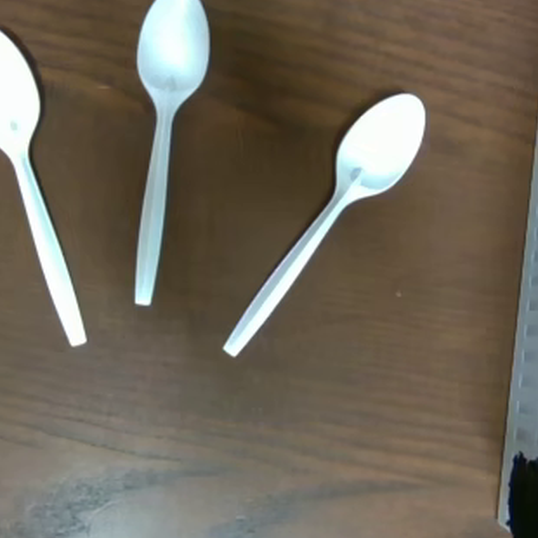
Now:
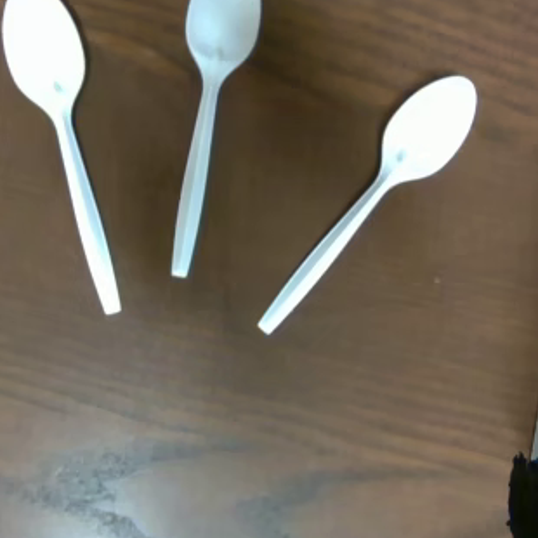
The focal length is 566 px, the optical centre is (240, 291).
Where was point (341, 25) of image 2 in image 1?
[290, 50]
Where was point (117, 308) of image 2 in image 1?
[82, 339]
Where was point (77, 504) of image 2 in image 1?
[51, 537]
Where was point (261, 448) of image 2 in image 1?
[233, 471]
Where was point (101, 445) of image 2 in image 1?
[73, 477]
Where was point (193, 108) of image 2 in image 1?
[148, 138]
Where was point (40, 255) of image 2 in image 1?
[4, 292]
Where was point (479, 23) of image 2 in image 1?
[425, 41]
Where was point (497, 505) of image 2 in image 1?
[474, 515]
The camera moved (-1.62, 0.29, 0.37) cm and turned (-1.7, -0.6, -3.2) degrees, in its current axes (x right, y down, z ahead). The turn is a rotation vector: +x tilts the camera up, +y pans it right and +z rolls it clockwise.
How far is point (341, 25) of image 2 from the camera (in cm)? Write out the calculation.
In image 1: (290, 50)
Lens distortion: small
Corrected for the turn = (290, 50) rotated by (1.7, 0.6, 3.2) degrees = (311, 33)
Disparity in x = 311 - 341 = -30 px
Pixels from centre = 311 - 240 = 71 px
Depth = (focal length * move right - pixels from centre * move ahead) / disparity = (566 * (-1.62) - 71 * 0.37) / (-30) = (-916.92 - 26.27) / (-30) = -943.19 / (-30) = 31.4 cm
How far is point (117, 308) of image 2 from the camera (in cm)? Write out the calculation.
In image 1: (82, 339)
Lens distortion: small
Corrected for the turn = (82, 339) rotated by (1.7, 0.6, 3.2) degrees = (87, 313)
Disparity in x = 87 - 117 = -30 px
Pixels from centre = 87 - 240 = -153 px
Depth = (focal length * move right - pixels from centre * move ahead) / disparity = (566 * (-1.62) - (-153) * 0.37) / (-30) = (-916.92 - (-56.61)) / (-30) = -860.31 / (-30) = 28.7 cm
